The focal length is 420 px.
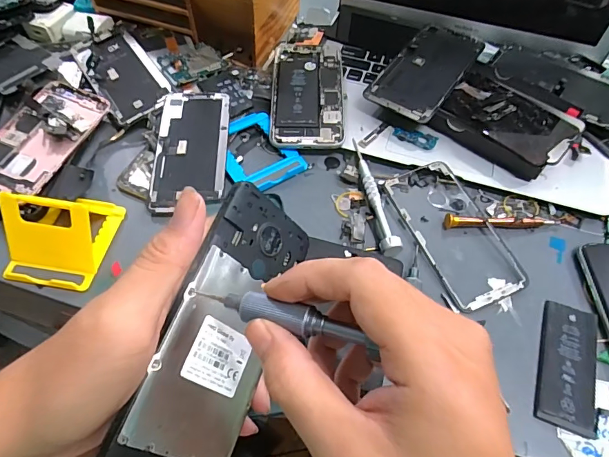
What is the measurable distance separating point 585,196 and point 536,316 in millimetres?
147

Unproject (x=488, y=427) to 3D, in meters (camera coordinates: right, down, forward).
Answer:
(0.065, 0.070, 0.148)

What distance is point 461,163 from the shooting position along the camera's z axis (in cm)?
41.0

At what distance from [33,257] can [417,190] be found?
33.7cm

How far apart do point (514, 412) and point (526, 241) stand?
148mm

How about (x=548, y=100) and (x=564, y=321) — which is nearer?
(x=564, y=321)

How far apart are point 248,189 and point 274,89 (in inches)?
8.66

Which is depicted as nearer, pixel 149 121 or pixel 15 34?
pixel 149 121

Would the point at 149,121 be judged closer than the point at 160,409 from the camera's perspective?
No

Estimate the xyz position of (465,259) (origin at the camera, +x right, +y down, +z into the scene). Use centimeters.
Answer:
(13.9, 2.7, 36.2)

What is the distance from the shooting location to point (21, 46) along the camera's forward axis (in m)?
0.469

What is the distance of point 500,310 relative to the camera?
33.8 cm

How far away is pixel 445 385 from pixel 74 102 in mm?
422

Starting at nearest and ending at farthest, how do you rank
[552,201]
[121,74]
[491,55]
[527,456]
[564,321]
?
[527,456], [564,321], [552,201], [121,74], [491,55]

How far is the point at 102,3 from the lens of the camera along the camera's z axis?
0.491 meters

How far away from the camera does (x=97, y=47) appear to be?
0.462m

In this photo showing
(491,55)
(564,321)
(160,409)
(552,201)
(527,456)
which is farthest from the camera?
(491,55)

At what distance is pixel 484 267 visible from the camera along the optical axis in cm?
35.9

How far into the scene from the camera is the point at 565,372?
12.04 inches

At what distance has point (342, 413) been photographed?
0.535 ft

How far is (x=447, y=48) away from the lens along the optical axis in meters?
0.467

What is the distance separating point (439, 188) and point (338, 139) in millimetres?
109

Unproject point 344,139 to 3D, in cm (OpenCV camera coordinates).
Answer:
(4.0, -8.8, 41.7)
